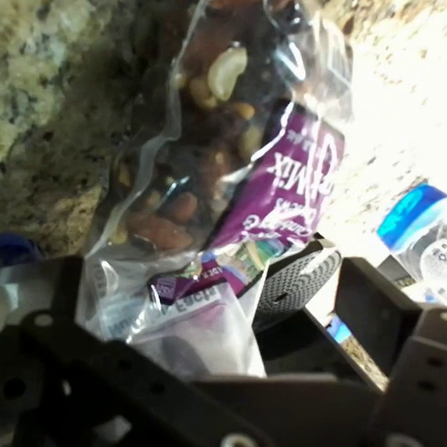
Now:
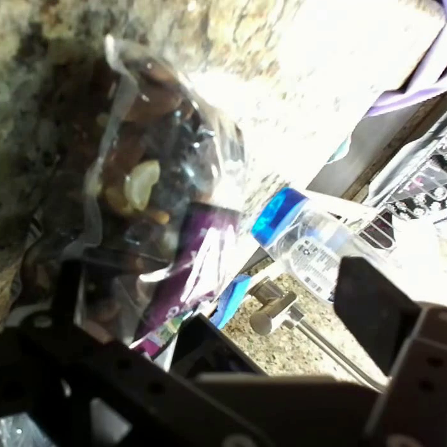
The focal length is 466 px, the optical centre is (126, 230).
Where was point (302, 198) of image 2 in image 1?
[444, 198]
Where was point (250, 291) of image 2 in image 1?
hidden
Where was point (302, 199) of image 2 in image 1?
[444, 198]
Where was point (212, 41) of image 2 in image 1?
out of view
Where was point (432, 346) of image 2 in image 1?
on the gripper
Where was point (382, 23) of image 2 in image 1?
out of view
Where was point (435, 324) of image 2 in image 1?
on the gripper
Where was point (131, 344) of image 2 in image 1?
[199, 249]
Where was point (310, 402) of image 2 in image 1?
on the gripper
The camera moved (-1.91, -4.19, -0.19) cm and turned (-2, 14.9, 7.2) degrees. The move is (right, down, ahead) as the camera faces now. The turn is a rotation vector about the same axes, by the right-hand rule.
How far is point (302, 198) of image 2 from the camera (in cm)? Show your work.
Match in image 1: (444, 198)
Lens distortion: small
Without the rotation = (444, 198) rotated by (2, -14.9, -7.2) degrees = (285, 159)
Parallax in y = 159 - 198 = -39 px
Pixels from centre = 159 - 230 = -71 px
Depth = (focal length * move down - pixels from centre * move ahead) / parallax = (466 * (-4.19) - (-71) * (-0.19)) / (-39) = (-1952.54 - 13.49) / (-39) = -1966.03 / (-39) = 50.4 cm
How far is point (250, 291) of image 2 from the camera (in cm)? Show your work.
Match in image 1: hidden, so can't triangulate
Estimated depth ≈ 95.2 cm
